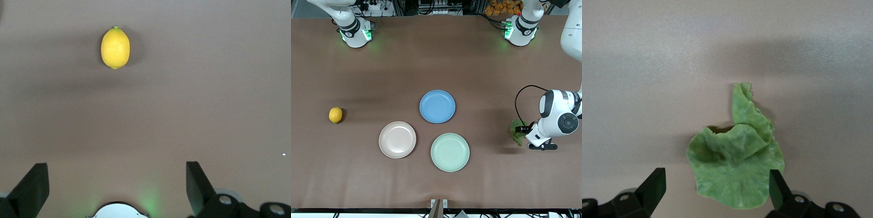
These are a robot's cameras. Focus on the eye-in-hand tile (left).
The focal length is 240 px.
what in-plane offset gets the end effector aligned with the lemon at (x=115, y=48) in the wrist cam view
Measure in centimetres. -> 2 cm left and 9 cm up
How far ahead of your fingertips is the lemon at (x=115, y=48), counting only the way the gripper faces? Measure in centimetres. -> 33 cm
